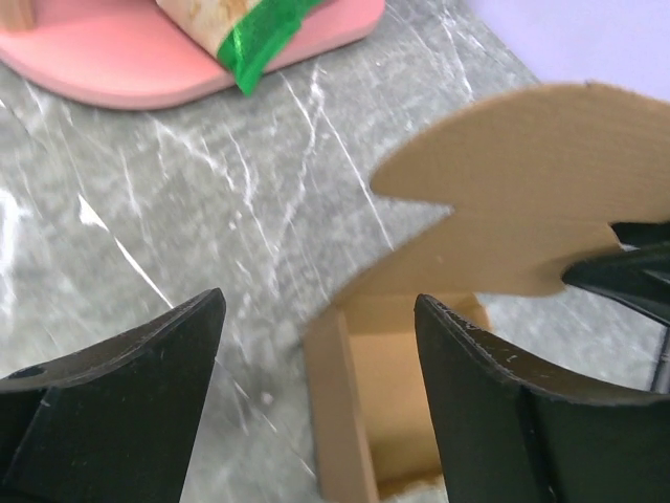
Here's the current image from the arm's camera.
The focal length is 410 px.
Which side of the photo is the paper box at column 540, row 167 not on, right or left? Left.
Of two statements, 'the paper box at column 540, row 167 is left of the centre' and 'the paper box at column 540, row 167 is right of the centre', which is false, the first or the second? The first.
